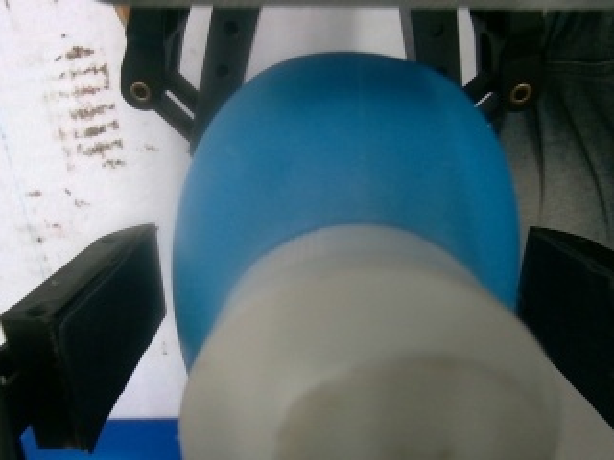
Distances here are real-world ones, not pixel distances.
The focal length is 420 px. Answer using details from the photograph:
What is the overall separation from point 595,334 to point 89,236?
27.9cm

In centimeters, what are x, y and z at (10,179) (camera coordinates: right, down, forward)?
(-19.3, -3.3, 26.5)

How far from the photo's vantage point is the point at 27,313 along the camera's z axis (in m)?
0.076

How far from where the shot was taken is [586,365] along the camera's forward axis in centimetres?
8.9

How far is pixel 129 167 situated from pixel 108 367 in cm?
19.4

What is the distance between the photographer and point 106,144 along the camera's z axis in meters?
0.256

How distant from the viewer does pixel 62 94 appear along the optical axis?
0.816 feet

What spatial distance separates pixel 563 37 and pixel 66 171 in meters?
0.409

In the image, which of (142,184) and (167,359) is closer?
(142,184)

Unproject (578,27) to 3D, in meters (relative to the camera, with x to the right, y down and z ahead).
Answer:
(0.224, -0.167, 0.346)

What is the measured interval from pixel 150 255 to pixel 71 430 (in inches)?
1.78

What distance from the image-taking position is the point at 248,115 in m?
0.091

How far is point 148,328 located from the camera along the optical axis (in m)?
0.113

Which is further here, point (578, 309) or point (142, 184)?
point (142, 184)

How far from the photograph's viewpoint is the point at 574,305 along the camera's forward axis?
9.1 cm

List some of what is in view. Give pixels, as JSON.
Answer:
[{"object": "whitish cap", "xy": [371, 365]}]

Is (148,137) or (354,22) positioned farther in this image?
(148,137)

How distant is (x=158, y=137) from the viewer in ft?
0.834
